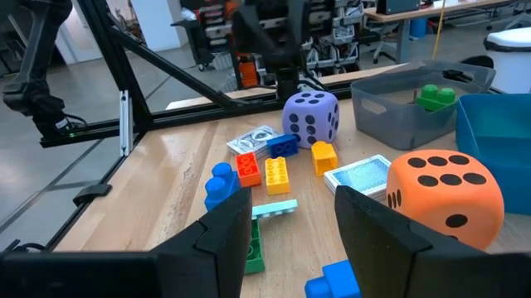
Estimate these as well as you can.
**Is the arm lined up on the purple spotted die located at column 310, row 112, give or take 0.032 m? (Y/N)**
N

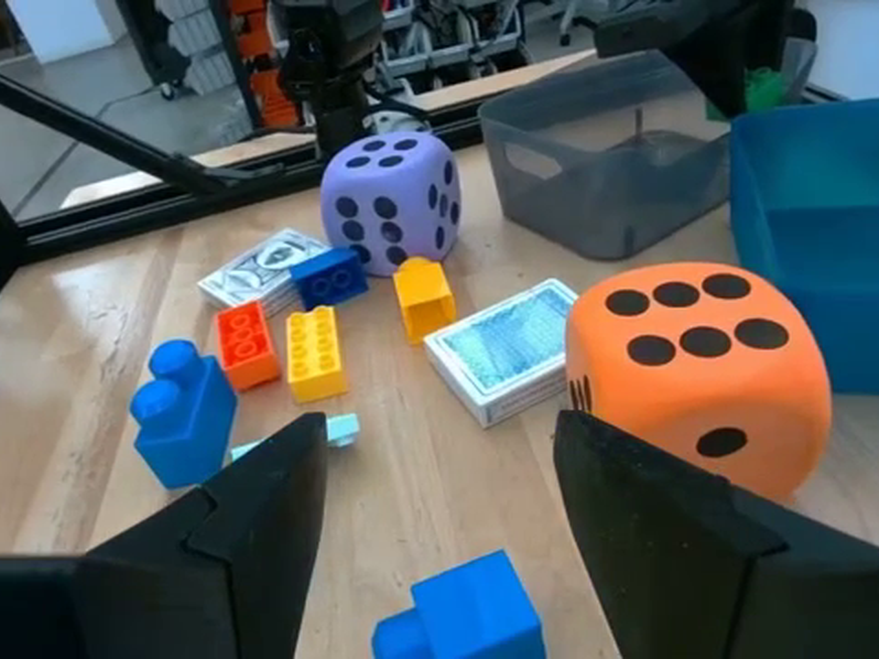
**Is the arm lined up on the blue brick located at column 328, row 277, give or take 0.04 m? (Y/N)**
N

